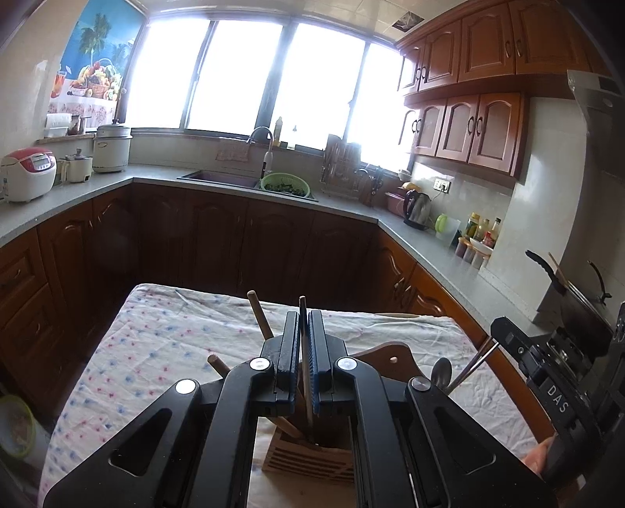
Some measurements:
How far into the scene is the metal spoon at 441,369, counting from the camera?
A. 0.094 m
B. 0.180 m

B

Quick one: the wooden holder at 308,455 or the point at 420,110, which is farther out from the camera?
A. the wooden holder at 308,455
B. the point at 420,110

B

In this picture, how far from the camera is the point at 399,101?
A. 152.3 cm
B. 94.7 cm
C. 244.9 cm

A

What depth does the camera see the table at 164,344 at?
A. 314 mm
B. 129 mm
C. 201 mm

A

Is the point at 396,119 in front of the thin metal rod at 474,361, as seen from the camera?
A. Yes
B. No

B

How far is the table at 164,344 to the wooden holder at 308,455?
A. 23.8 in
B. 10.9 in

B

